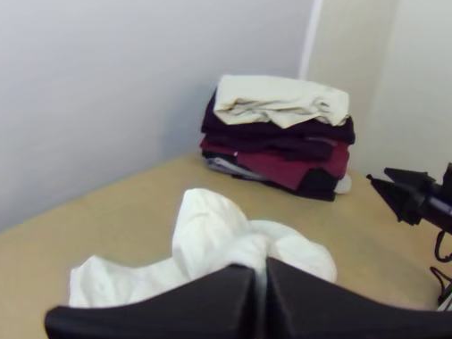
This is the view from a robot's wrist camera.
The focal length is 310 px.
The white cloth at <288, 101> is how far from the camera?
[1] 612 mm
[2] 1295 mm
1
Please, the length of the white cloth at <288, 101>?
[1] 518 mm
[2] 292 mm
2
